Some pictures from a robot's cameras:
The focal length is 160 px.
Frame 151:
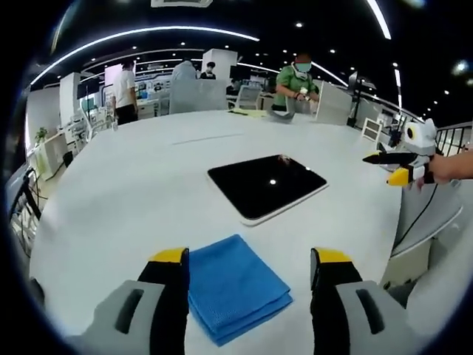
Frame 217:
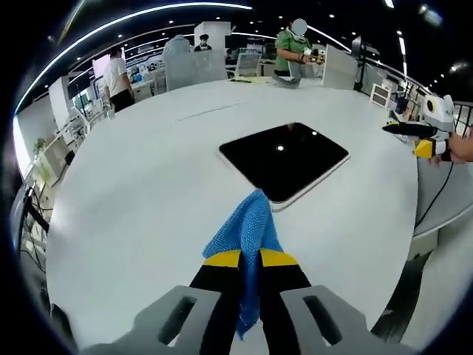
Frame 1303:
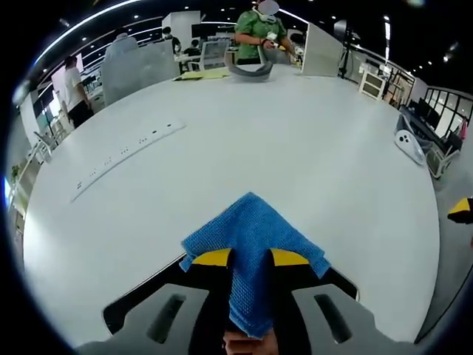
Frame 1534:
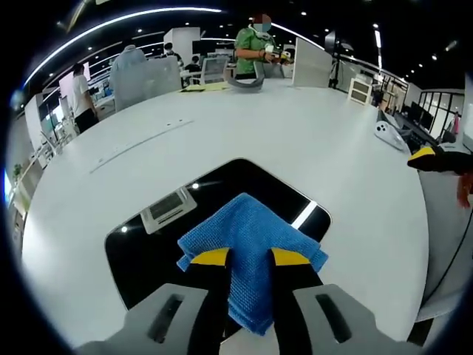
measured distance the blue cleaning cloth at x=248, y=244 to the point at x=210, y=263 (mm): 45
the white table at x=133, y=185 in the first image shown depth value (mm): 260
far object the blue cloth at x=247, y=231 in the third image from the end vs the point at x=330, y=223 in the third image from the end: point at x=330, y=223 in the third image from the end
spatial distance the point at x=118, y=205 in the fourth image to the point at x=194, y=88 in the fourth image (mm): 766
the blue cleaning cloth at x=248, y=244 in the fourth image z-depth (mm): 122
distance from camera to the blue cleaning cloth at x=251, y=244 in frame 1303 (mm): 121
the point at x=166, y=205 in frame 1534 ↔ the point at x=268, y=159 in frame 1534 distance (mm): 162
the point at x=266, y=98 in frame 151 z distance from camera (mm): 4133
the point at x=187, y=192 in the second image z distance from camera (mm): 214
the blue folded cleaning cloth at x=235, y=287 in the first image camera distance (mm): 127
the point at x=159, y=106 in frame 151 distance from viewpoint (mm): 2373
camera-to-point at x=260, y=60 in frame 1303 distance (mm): 1033
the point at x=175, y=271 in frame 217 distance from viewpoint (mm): 135
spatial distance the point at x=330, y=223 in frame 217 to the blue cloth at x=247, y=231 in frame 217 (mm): 121
